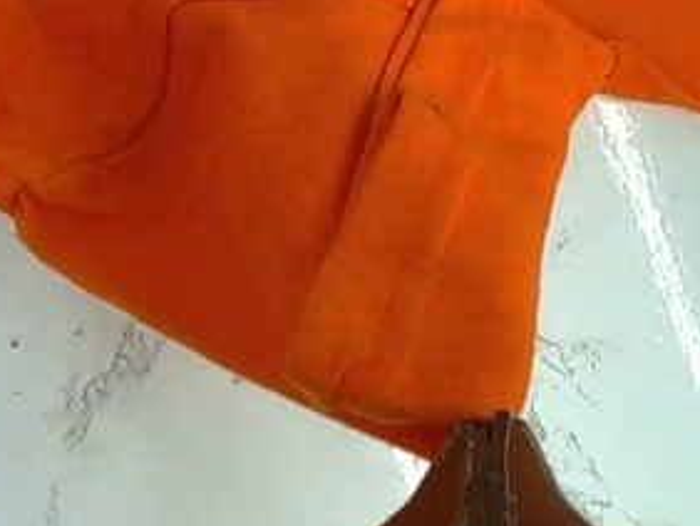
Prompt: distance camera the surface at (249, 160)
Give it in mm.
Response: 229 mm

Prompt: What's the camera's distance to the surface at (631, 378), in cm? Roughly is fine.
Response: 31 cm

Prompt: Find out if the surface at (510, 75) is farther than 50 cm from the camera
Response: no

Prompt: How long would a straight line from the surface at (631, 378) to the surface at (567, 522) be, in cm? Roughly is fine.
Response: 22 cm

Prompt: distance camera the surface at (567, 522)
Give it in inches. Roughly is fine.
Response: 4 in

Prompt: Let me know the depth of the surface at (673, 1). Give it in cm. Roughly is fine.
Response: 31 cm

